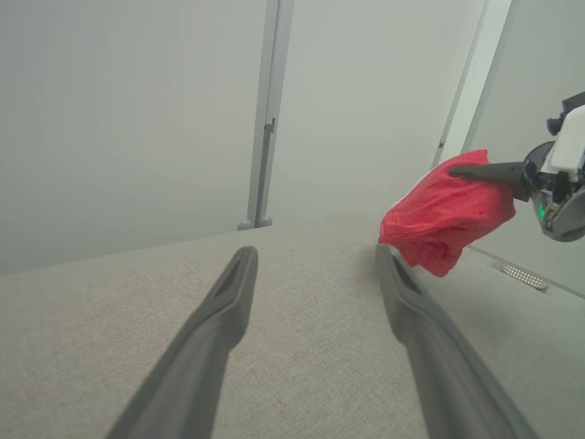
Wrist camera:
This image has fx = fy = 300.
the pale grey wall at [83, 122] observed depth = 52.5 cm
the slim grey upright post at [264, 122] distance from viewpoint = 73.9 cm
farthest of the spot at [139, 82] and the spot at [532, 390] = the spot at [139, 82]
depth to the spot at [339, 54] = 79.5 cm
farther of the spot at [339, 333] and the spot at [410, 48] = the spot at [410, 48]
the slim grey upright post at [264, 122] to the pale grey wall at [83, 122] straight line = 35.8 cm
